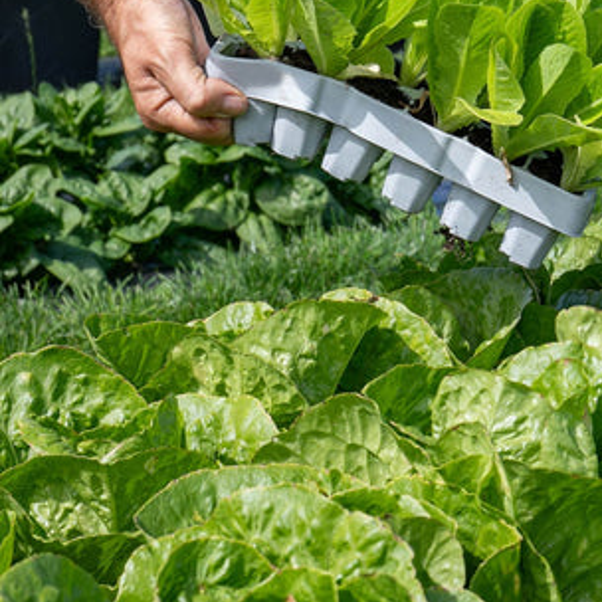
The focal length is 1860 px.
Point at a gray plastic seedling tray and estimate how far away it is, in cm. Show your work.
Pixel: (410, 145)
Edges: (208, 70), (581, 232)
Size in the image = √((581 − 208)² + (232 − 70)²) = 407 px
True size ≈ 22.0 cm
Distance = focal length × true size ÷ size in the image = 1860 × 22.0 ÷ 407 = 100.5 cm
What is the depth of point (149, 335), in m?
1.016
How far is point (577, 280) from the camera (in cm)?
116.4
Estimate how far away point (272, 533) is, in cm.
81.6
